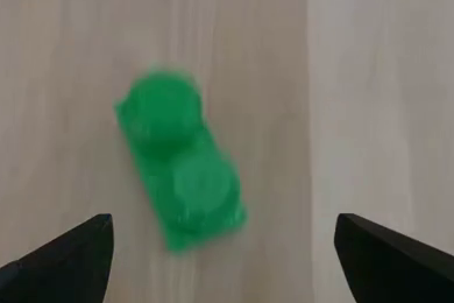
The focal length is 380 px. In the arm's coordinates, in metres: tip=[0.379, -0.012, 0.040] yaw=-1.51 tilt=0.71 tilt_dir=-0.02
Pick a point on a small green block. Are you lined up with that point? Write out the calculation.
Small green block: pixel (188, 173)
Spot straight below the gripper: (209, 245)
Error right in the image ~ -0.010 m
Error up in the image ~ 0.019 m
Image right, in the arm's axes = (cos(yaw), sin(yaw)) = (cos(-1.51), sin(-1.51)) = (0.061, -0.998)
Image up, in the arm's axes = (-sin(yaw), cos(yaw)) = (0.998, 0.061)
Move = error right * image right + error up * image up = -0.010 * (0.061, -0.998) + 0.019 * (0.998, 0.061) = (0.018, 0.011) m
Target = tip + move = (0.379, -0.012) + (0.018, 0.011) = (0.397, -0.001) m
Distance to move = sqrt(0.018**2 + 0.011**2) = 0.021 m
Lined up (within 0.02 m)? 0.021 >= 0.02, so no
